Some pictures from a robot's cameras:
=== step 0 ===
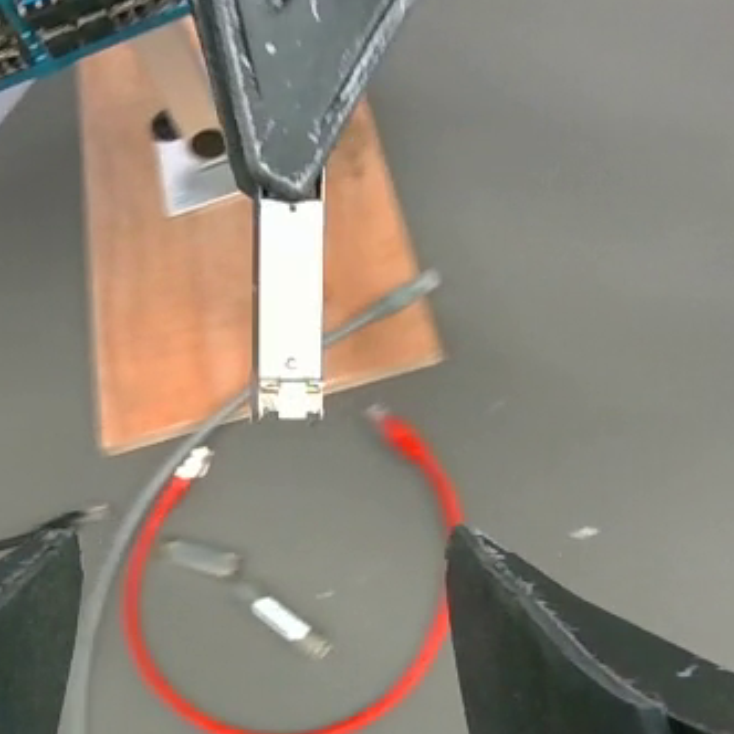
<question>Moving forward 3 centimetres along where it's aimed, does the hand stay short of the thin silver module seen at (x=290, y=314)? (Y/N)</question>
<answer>Y.</answer>
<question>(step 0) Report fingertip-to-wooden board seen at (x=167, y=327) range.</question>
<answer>45.0 centimetres.</answer>
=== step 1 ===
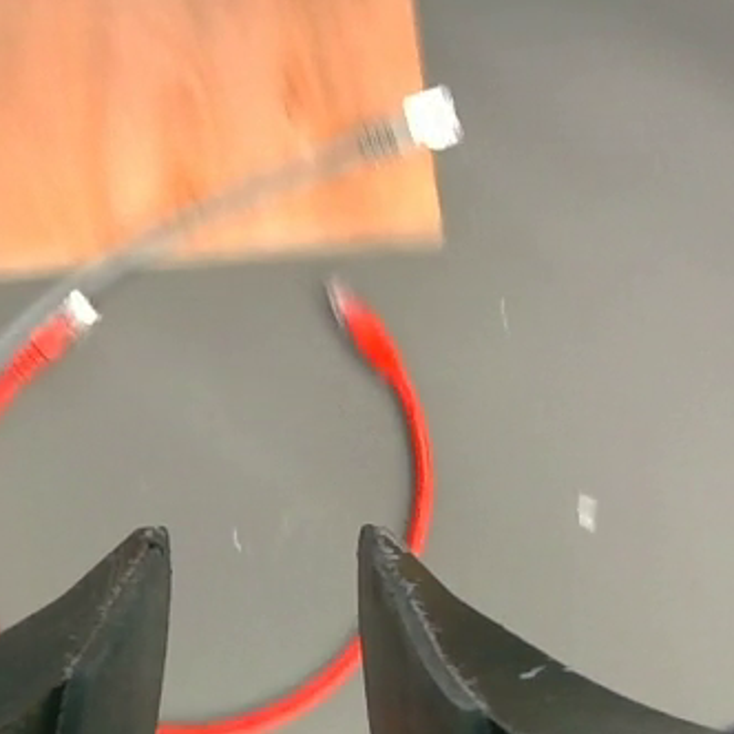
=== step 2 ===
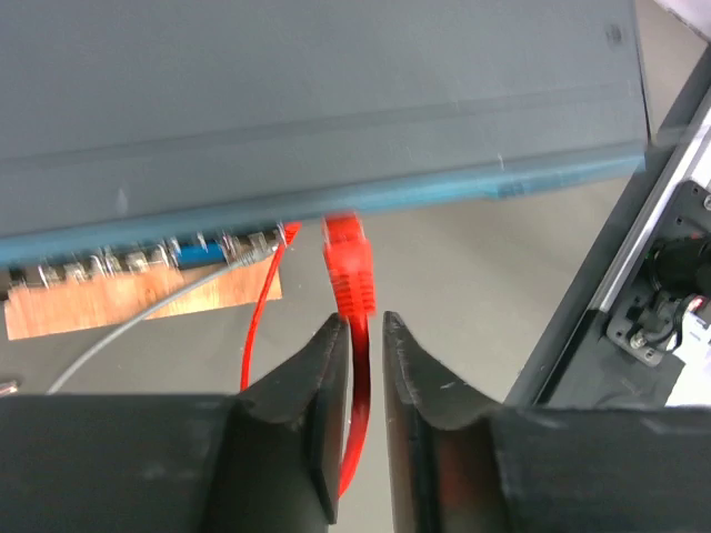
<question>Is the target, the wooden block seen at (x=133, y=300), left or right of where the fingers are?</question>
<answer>Left.</answer>
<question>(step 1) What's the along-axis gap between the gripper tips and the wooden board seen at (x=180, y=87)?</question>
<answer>28.6 centimetres.</answer>
